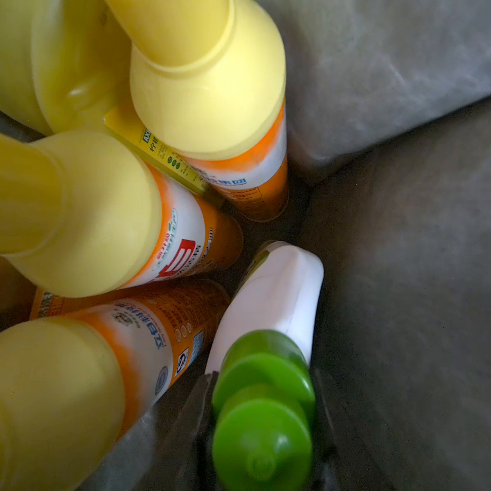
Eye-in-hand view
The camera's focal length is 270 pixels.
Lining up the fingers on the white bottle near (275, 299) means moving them 7 millimeters right and 15 millimeters up.
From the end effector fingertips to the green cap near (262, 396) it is 26 millimeters.
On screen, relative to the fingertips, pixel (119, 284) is higher.
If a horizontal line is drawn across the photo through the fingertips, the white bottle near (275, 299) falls above it.
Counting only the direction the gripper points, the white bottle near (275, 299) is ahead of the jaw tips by 28 millimeters.
